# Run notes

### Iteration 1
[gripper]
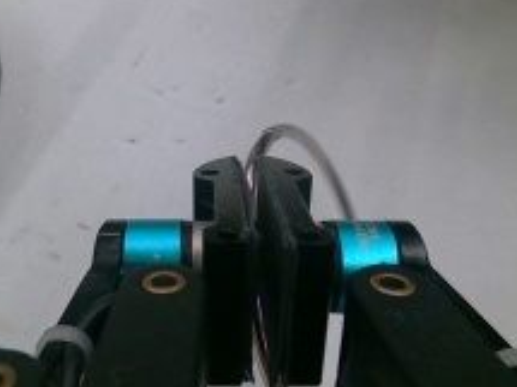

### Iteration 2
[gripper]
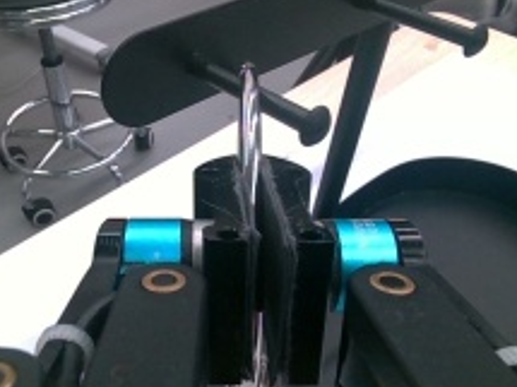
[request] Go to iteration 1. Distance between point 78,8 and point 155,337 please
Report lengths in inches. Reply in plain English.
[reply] Approximately 9.0 inches.
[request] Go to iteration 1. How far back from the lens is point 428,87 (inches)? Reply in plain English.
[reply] The camera is 9.5 inches from point 428,87.
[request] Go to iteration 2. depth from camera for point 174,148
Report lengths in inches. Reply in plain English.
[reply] The camera is 54.9 inches from point 174,148.
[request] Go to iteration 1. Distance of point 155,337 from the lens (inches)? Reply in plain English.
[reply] Roughly 2.4 inches from the viewpoint.
